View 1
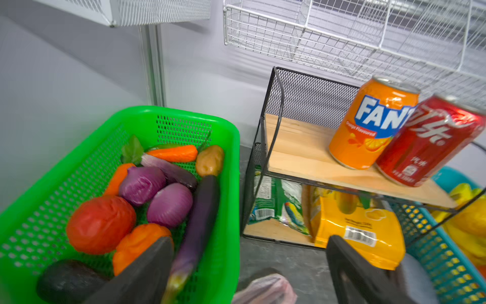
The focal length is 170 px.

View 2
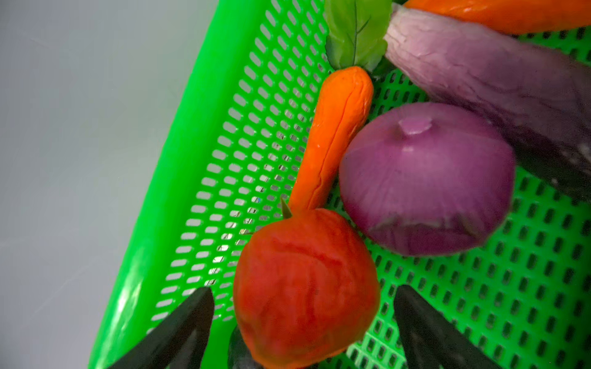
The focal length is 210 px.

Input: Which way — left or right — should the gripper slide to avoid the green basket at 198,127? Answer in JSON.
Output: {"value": "right"}
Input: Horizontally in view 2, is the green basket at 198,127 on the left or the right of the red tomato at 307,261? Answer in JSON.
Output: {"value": "left"}
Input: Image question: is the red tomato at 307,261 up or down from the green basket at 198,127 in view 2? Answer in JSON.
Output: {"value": "down"}
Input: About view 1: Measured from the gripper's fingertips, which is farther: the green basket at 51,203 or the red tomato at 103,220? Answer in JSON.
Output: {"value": "green basket"}
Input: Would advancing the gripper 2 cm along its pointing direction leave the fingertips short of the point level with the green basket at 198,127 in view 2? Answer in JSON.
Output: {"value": true}
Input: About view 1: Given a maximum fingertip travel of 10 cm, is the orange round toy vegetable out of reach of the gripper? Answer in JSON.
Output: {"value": true}
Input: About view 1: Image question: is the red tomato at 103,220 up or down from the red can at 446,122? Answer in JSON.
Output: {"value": "down"}
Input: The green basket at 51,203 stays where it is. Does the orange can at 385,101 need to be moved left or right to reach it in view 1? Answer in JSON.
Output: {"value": "left"}
